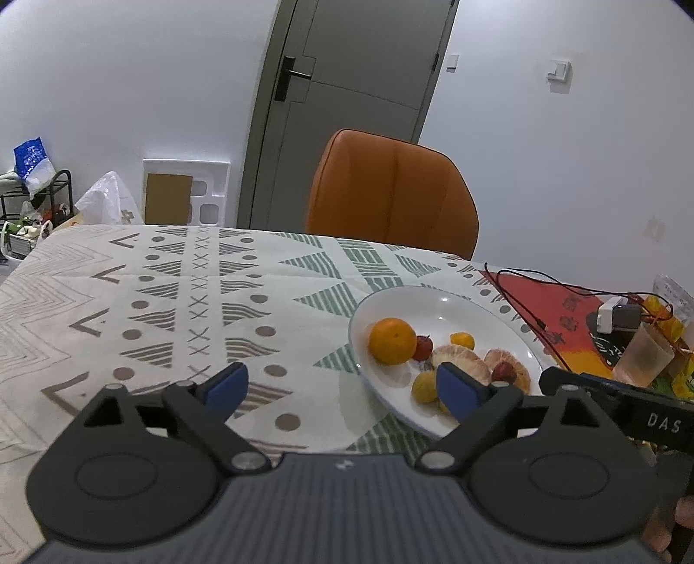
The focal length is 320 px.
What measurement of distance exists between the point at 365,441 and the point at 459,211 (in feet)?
2.326

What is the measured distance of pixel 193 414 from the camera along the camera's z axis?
0.246ft

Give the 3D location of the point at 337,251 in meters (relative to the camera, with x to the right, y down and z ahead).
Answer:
(-0.010, -0.056, 0.470)

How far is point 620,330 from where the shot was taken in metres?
0.479

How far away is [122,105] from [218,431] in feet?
5.744

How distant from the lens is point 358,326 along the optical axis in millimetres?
282

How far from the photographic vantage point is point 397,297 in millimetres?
335

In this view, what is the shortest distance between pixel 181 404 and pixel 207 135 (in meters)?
1.617

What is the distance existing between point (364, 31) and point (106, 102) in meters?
1.334

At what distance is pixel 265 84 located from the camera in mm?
1279

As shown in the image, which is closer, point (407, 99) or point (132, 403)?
point (132, 403)

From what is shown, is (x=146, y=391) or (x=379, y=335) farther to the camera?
(x=379, y=335)

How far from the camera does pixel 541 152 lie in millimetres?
891

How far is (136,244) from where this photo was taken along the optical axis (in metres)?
0.358

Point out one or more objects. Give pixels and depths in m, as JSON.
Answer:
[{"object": "orange chair", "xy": [390, 195], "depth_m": 0.762}]

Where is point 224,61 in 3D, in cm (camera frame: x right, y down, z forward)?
(-56.0, -107.0, 116.0)

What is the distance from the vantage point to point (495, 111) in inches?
42.19

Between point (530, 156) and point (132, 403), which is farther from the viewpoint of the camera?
point (530, 156)
